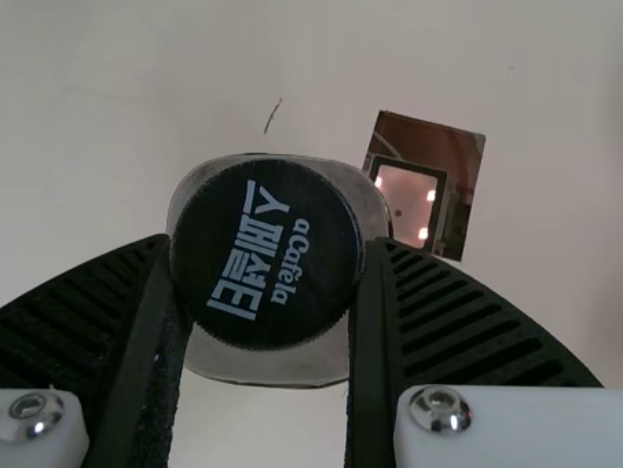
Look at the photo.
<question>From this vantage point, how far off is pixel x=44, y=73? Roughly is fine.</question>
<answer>30 cm</answer>
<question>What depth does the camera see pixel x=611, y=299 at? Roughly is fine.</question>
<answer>27 cm</answer>
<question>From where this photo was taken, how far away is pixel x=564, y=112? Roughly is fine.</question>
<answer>29 cm</answer>
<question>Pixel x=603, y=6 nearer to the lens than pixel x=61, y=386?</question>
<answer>No</answer>
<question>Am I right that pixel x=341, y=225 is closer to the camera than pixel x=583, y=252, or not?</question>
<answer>Yes</answer>
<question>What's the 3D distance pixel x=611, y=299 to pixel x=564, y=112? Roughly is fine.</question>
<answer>10 cm</answer>
